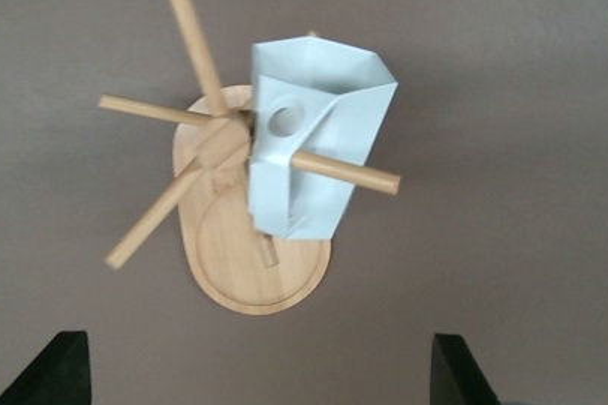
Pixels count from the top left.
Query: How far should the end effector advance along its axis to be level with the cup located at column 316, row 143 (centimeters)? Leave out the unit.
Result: 13.9
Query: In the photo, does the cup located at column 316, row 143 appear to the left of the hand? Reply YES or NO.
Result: NO
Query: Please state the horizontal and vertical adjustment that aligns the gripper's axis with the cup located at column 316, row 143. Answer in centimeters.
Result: 2.0 right; 5.3 up
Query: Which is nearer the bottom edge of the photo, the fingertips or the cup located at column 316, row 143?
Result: the fingertips
